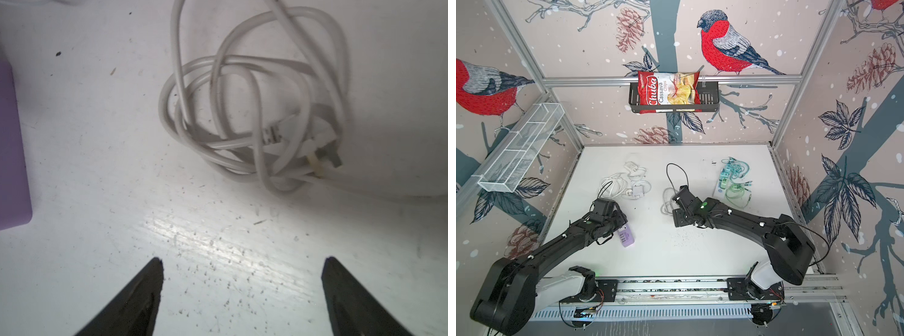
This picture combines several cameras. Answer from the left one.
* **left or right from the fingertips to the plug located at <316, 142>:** Right
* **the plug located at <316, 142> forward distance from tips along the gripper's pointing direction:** 6.2 centimeters
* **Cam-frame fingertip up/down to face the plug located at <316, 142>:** Up
